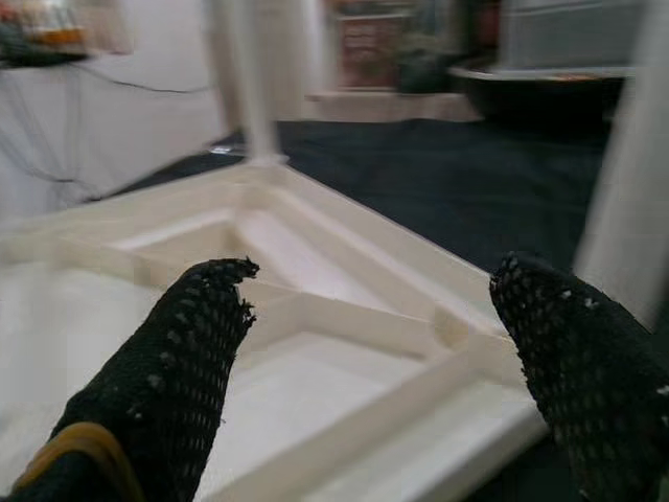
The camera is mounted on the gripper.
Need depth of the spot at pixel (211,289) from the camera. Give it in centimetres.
8.4 cm, roughly.
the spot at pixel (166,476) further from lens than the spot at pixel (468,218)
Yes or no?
no
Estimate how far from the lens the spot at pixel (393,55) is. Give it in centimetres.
98.2 cm, roughly.
